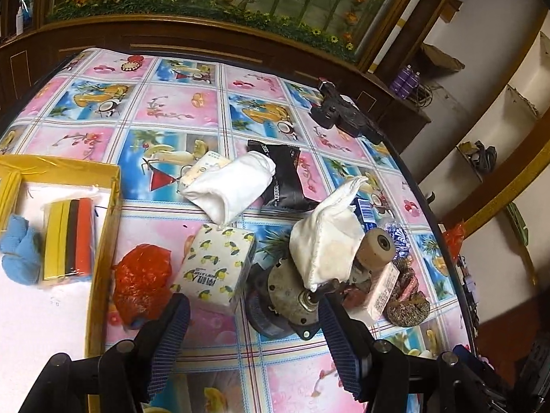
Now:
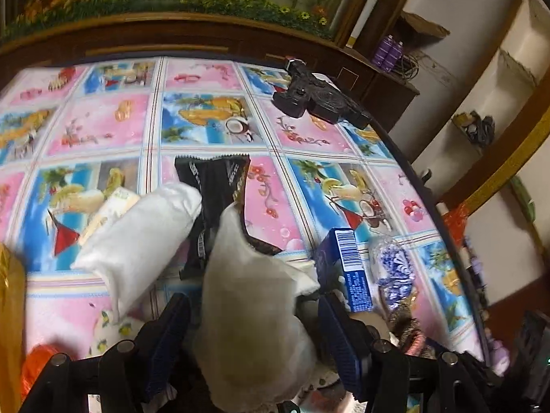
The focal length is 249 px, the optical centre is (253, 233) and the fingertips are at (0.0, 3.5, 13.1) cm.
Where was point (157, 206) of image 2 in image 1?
[252, 162]
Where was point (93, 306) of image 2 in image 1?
[186, 227]
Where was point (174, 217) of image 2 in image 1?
[264, 172]
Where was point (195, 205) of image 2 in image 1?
[272, 169]
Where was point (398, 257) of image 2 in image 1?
[398, 232]
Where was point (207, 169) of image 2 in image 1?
[274, 150]
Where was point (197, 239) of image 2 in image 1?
[273, 190]
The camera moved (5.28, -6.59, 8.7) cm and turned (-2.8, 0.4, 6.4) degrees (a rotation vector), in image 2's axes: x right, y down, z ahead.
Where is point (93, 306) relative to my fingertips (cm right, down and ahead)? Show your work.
Same point in image 1: (186, 227)
Lens distortion: too large to triangulate
Depth by eye ≈ 15.4 cm
Right of the camera ≈ -12.2 cm
Down from the camera ≈ 5.5 cm
Offset = (right, down, depth) − fingertips = (-12.2, 5.5, 15.4) − (0.0, 3.5, 13.1) = (-12.2, 2.0, 2.3) cm
Would the fingertips close on that exact spot? no
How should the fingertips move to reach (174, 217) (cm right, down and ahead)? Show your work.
Same point in image 1: (264, 172)
Lens distortion: small
Without the rotation = (264, 172) rotated by (2.8, -0.4, -6.4) degrees = (255, 158)
Parallax in x = 255 − 174 = 81 px
Pixels from centre = 255 − 253 = 2 px
Depth = (focal length × move right − pixels from centre × move ahead) / parallax = (249 × 5.28 − 2 × 8.7) / 81 = (1314.72 − 17.4) / 81 = 1297.32 / 81 = 16.0 cm
Right of the camera ≈ -5.2 cm
Down from the camera ≈ -1.1 cm
Offset = (right, down, depth) − fingertips = (-5.2, -1.1, 16.0) − (0.0, 3.5, 13.1) = (-5.2, -4.6, 2.9) cm
Would the fingertips close on that exact spot? no
